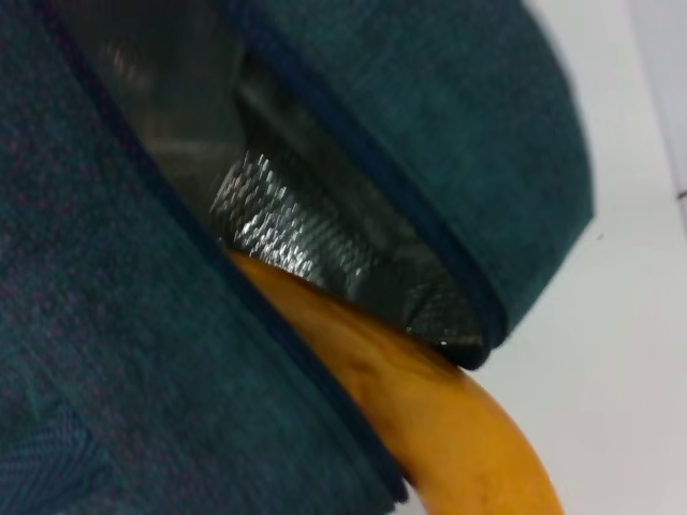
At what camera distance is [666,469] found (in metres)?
0.362

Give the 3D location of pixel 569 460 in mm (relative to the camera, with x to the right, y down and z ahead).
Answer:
(116, 107, 349)

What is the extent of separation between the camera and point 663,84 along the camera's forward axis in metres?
0.406

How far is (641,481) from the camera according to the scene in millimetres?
356

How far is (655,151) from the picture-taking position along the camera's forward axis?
0.419 metres

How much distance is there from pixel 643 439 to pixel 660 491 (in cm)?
2.9

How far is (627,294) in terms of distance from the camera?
1.264ft

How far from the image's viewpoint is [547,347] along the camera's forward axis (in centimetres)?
36.2

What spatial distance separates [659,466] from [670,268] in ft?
0.380

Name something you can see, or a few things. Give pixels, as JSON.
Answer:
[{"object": "bag", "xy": [119, 355]}]

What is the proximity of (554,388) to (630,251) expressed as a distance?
0.103m

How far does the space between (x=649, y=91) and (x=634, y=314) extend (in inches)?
5.71

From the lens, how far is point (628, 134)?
16.65 inches

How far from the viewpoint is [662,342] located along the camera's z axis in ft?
1.250

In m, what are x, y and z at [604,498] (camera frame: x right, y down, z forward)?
(0.135, 0.126, 0.348)
